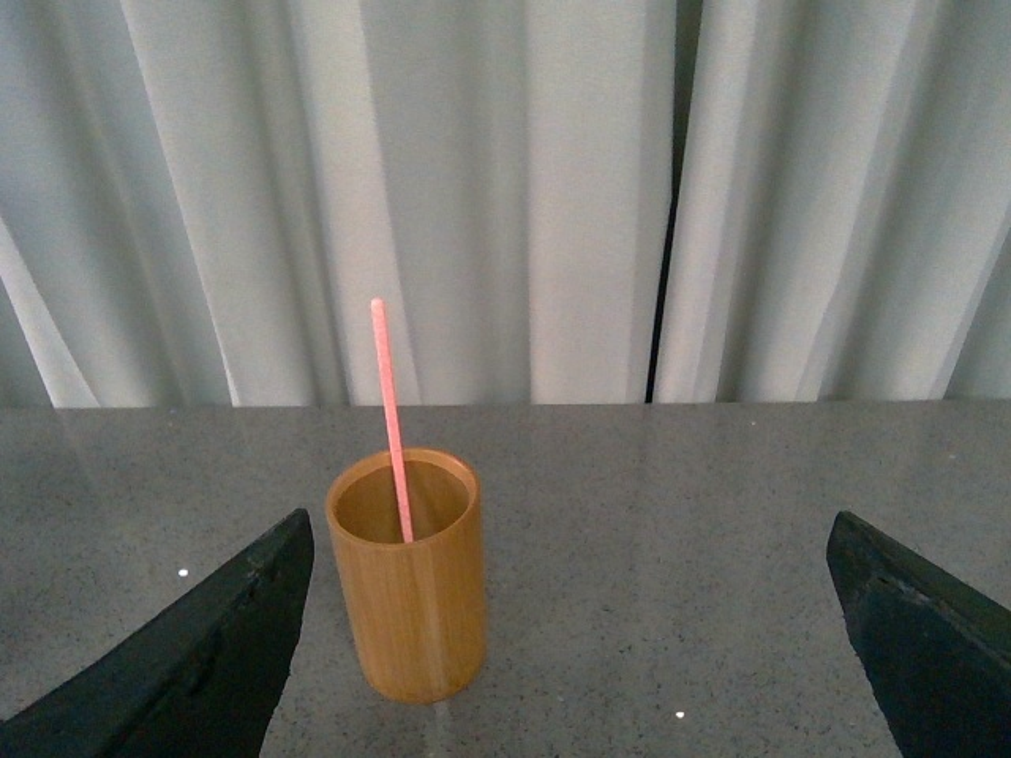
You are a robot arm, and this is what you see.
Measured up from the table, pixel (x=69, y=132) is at 268 mm.
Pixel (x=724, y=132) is 266 mm above the table.
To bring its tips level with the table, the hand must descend 277 mm.
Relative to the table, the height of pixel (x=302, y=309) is 95 mm.
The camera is 347 mm above the table.
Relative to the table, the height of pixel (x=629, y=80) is 305 mm.
